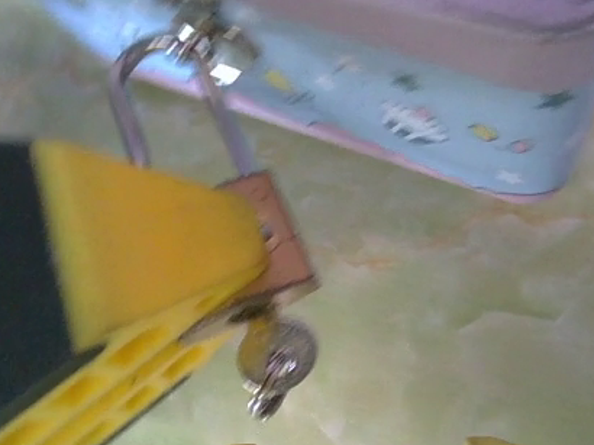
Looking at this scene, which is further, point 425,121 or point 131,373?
point 425,121

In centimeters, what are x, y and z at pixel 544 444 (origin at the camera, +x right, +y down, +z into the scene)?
(6.5, 5.9, 14.1)

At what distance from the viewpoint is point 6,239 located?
87mm

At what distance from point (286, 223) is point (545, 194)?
79 mm

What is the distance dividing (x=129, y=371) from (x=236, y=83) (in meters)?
0.089

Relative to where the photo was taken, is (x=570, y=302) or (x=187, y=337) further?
(x=570, y=302)

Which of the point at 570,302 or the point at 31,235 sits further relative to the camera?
the point at 570,302

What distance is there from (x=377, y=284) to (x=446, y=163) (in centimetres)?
4.5

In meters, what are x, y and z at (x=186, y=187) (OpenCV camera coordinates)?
(-0.019, -0.006, 0.103)

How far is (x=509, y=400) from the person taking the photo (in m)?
0.147

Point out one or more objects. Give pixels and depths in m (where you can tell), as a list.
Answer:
- tiny padlock (277,232): 0.111 m
- pale blue cartoon tin (361,89)
- small grey metal key (275,363): 0.106 m

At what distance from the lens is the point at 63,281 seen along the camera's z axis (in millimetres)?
84

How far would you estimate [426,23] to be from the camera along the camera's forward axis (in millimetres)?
92

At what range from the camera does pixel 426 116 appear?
0.124 metres

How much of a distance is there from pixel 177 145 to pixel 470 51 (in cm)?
13.4

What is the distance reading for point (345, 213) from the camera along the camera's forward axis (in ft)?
0.579

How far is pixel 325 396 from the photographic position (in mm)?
166

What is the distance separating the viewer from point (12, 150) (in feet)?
0.303
